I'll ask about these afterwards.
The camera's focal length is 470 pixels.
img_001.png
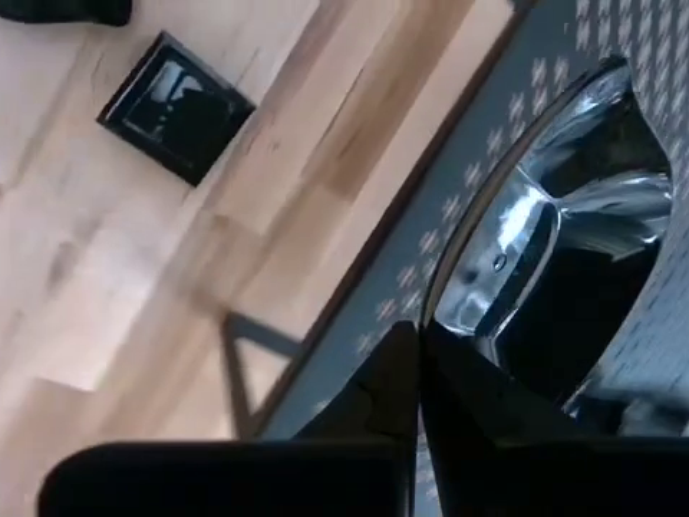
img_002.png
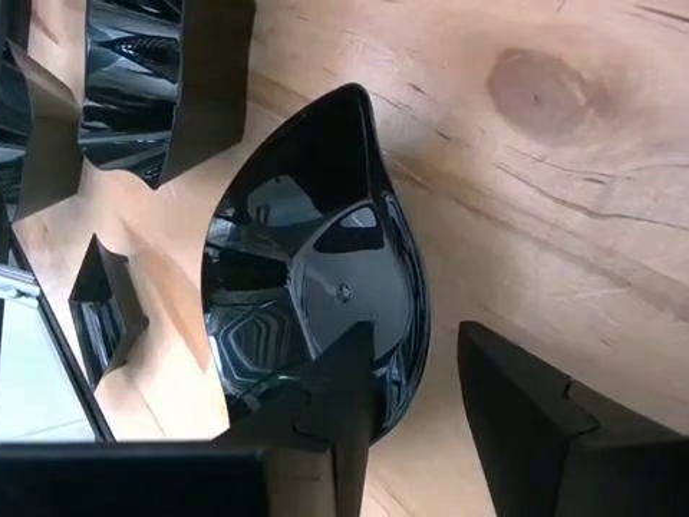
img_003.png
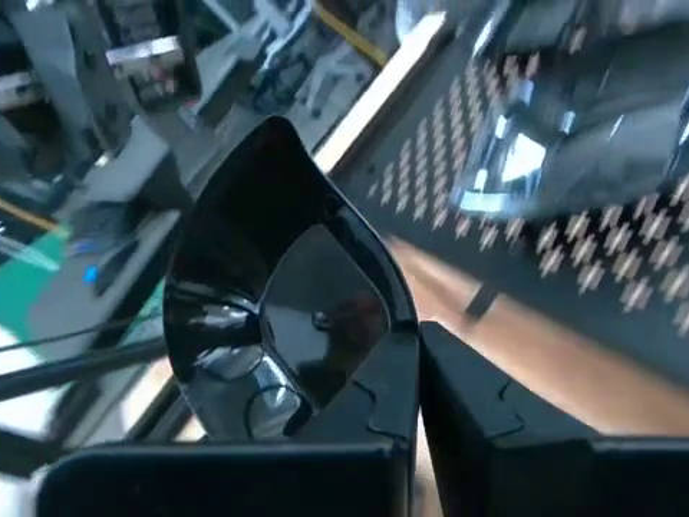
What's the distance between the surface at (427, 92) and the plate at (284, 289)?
53.3 cm
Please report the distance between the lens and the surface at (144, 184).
87.4 cm
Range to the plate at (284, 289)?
13.4 cm
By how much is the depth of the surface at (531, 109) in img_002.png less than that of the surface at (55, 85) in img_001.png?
16.3 cm
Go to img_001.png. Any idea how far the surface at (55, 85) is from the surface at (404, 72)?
20.8 cm
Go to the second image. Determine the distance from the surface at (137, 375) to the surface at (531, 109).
24.0 cm
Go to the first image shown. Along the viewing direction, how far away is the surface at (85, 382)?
31.1 cm
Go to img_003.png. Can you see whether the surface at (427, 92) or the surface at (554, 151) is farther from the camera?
the surface at (427, 92)
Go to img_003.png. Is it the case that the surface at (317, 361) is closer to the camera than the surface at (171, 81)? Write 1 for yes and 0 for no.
1
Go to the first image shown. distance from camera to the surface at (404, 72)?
31.7 cm
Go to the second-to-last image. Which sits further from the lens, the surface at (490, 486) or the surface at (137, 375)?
the surface at (137, 375)
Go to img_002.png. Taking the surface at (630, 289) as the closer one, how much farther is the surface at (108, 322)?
16.5 cm
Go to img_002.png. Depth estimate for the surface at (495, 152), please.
10.6 cm
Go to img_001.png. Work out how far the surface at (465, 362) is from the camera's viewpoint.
8.0 cm
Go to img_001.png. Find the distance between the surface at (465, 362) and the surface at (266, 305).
26.4 cm
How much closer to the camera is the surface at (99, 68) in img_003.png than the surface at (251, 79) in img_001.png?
7.5 cm
